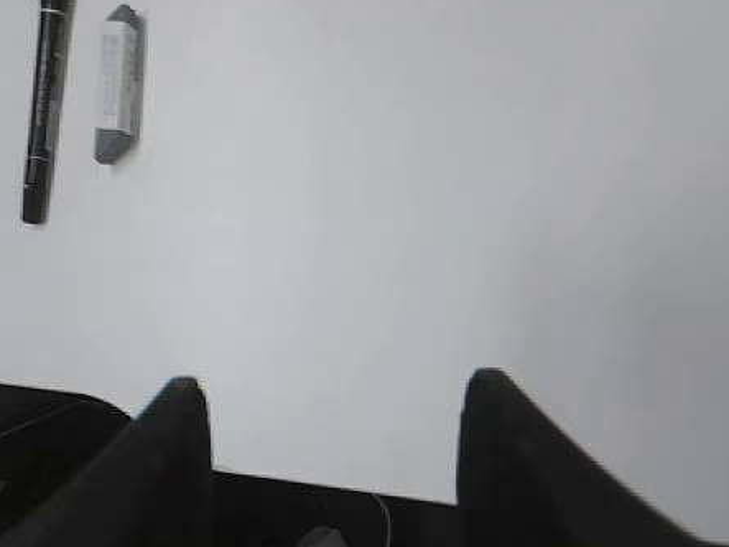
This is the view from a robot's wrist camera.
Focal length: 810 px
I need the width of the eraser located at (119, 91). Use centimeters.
approximately 1.7 cm
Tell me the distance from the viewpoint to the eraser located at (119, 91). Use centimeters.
approximately 33.0 cm
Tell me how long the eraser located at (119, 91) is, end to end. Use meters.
approximately 0.063 m
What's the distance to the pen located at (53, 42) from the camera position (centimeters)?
approximately 34.1 cm
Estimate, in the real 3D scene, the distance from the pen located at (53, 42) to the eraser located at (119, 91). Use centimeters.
approximately 4.0 cm
